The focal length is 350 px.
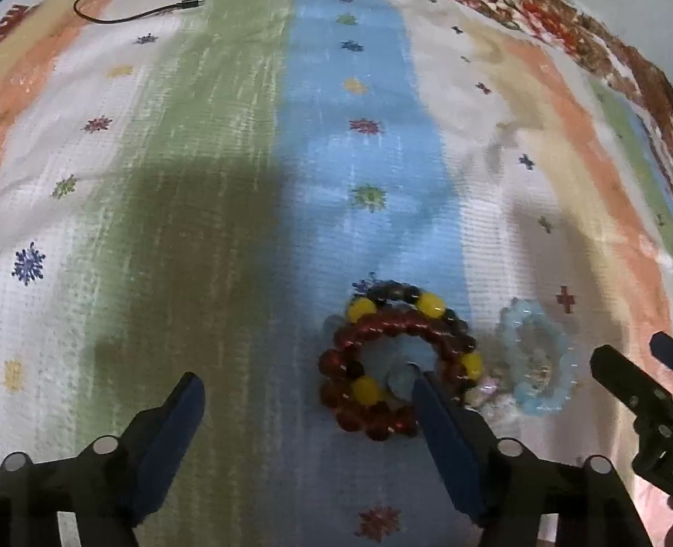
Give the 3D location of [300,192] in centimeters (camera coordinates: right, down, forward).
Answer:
(-1.9, -4.5, 18.6)

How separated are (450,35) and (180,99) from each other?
12.61 inches

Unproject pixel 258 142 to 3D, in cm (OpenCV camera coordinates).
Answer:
(-4.6, -8.0, 19.5)

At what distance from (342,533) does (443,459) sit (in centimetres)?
8.1

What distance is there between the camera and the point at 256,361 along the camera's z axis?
14.7cm

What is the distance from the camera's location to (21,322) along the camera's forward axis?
0.117 meters

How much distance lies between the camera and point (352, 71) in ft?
0.803

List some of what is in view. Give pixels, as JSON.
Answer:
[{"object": "light blue bead bracelet", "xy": [536, 364]}, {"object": "thin black cable", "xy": [189, 4]}]

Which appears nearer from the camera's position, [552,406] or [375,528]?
[375,528]

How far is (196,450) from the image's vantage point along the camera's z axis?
124 mm

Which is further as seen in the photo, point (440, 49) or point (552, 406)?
point (440, 49)

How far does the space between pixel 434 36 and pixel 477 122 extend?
14.7 cm

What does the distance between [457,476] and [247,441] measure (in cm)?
9.3

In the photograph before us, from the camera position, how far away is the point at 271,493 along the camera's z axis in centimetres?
12.4

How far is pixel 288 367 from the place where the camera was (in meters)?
0.150

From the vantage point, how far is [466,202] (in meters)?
0.208

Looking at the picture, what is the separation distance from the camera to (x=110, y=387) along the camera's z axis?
122 mm

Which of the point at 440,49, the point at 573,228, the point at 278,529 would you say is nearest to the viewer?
the point at 278,529
